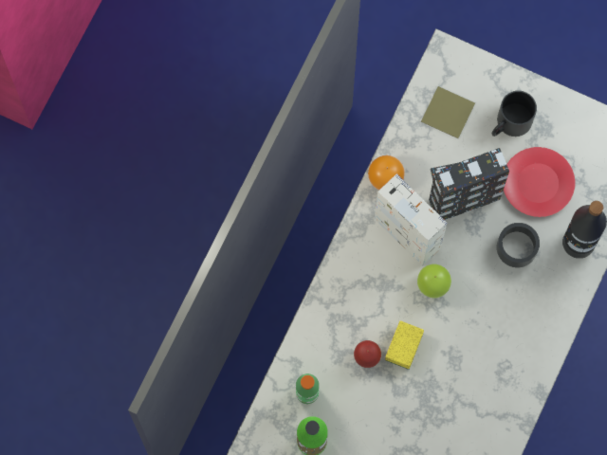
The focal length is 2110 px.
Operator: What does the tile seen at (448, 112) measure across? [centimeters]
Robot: 9 centimeters
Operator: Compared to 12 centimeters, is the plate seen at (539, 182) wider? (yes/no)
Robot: yes
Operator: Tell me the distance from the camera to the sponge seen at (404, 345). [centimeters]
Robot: 475 centimeters
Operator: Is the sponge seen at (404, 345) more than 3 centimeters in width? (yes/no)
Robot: yes
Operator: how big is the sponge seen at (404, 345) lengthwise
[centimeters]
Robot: 10 centimeters
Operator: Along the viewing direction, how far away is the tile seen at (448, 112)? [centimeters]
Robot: 493 centimeters
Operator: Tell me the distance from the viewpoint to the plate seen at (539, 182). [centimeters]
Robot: 488 centimeters
